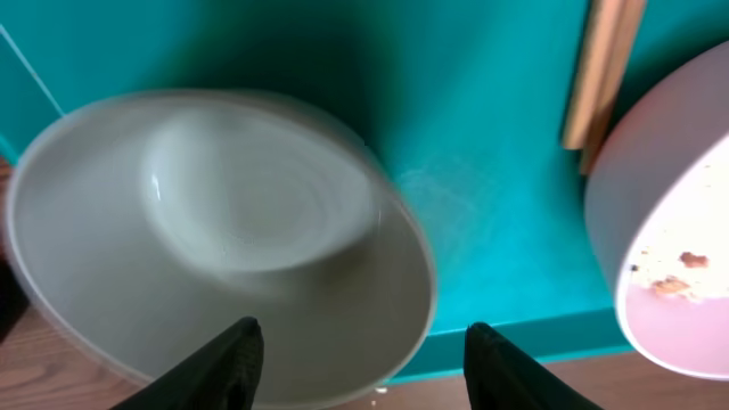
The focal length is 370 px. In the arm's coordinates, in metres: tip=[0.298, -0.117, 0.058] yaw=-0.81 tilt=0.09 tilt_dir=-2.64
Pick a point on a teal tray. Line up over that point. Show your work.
Teal tray: at (441, 74)
Going straight down, the gripper lands at: (366, 223)
Offset right in the picture: about 0.023 m
Offset up in the picture: about 0.052 m
Picture right, in the arm's axes = (cos(yaw), sin(yaw)) = (cos(-0.81), sin(-0.81)) = (0.689, -0.724)
Picture up, in the arm's axes = (-sin(yaw), cos(yaw)) = (0.724, 0.689)
Move = offset right * picture right + offset up * picture up = 0.023 * (0.689, -0.724) + 0.052 * (0.724, 0.689) = (0.053, 0.019) m
Target = tip + move = (0.298, -0.117) + (0.053, 0.019) = (0.351, -0.098) m
Length of the move = sqrt(0.053^2 + 0.019^2) = 0.056 m
Lined up already (within 0.02 m)? 0.056 >= 0.02, so no
